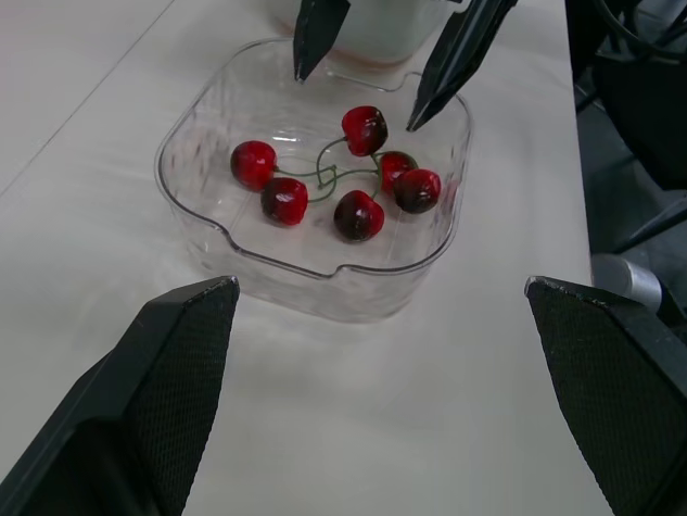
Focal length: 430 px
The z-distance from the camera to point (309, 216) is 28.7 centimeters.
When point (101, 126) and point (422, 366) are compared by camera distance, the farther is point (101, 126).
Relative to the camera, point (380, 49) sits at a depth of 34.7 centimeters.
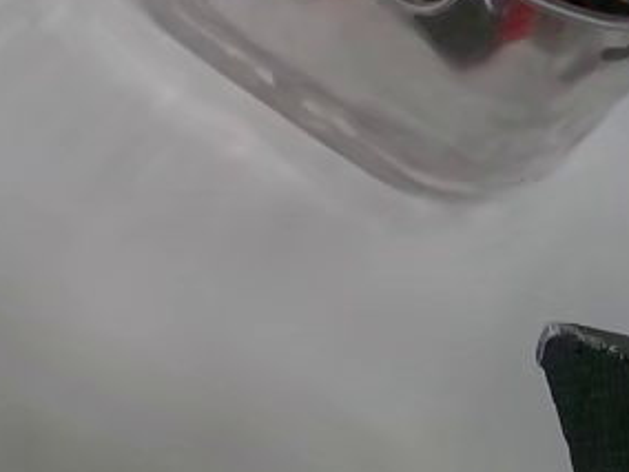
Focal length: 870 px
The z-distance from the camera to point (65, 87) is 23.1 centimeters.
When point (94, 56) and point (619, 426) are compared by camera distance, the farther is point (94, 56).
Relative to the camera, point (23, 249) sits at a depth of 20.0 centimeters.
